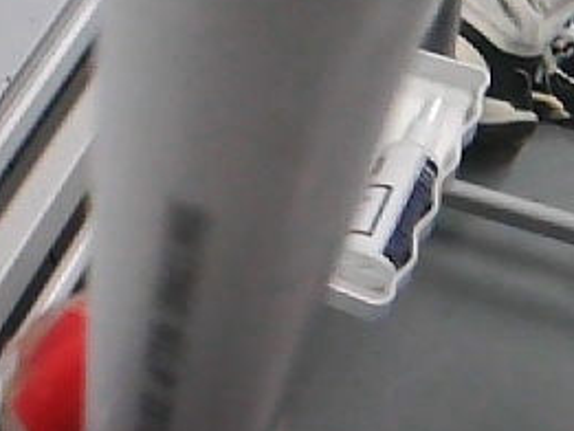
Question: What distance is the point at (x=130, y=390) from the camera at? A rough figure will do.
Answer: It's 7cm away.

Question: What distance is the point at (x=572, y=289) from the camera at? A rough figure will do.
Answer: It's 119cm away.

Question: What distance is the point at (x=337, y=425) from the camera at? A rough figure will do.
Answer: It's 111cm away.

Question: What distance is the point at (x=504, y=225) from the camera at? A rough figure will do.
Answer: It's 123cm away.

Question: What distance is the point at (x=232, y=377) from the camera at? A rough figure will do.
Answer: It's 7cm away.

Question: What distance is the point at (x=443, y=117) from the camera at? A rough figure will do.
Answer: It's 73cm away.

